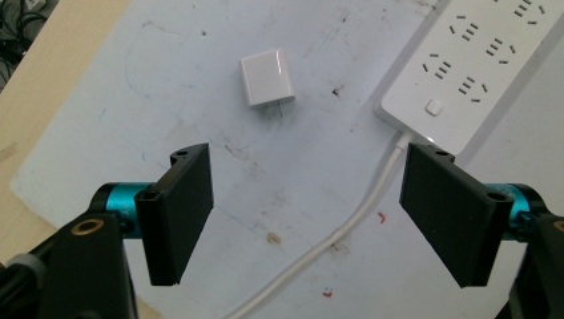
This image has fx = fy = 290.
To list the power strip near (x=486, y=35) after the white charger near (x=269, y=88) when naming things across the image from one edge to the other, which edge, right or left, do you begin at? Left
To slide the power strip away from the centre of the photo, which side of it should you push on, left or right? Left
